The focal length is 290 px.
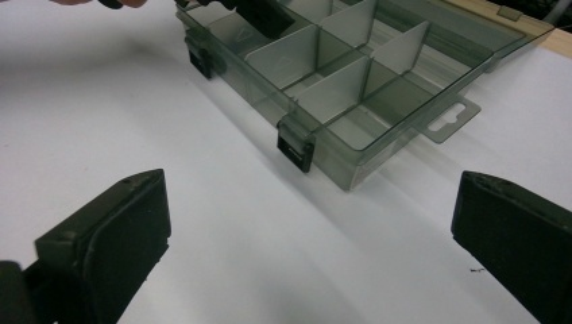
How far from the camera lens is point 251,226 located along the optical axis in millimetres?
165

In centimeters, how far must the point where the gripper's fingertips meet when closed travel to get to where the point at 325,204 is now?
6.4

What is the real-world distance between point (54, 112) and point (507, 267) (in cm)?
27.9

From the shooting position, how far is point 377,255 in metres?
0.154

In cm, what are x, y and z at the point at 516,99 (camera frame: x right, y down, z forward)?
(17.5, -4.7, 22.1)

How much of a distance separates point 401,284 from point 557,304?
88mm

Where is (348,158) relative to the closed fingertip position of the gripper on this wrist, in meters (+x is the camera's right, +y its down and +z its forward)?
(0.023, -0.008, 0.036)

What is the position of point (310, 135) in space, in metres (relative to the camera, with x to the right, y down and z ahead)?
(0.014, -0.014, 0.160)

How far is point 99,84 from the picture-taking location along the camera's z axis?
237 mm

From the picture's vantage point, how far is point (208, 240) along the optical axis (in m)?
0.160

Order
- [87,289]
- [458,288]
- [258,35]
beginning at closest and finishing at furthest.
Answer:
[87,289], [458,288], [258,35]

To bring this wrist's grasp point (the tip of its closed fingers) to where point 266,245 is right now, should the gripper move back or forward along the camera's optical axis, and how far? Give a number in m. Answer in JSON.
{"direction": "forward", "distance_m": 0.046}

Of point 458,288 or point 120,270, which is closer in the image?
point 120,270

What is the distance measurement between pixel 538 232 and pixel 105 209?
0.314ft

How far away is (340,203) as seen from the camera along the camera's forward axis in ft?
0.565

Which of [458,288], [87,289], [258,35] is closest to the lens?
[87,289]

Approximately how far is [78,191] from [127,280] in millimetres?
144

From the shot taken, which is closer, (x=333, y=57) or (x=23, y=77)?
(x=333, y=57)

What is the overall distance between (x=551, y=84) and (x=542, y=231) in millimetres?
238

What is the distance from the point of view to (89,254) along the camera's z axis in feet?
0.179

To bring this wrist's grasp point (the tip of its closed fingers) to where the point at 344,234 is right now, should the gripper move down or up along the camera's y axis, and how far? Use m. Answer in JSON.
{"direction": "down", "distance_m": 0.034}

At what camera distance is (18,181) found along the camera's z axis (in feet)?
0.601

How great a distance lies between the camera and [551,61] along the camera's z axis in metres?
0.245

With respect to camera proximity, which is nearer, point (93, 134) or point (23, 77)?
point (93, 134)

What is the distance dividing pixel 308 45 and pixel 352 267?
0.153m

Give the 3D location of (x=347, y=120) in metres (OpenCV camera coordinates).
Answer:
(0.044, -0.029, 0.208)

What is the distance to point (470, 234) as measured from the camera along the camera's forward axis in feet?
0.277
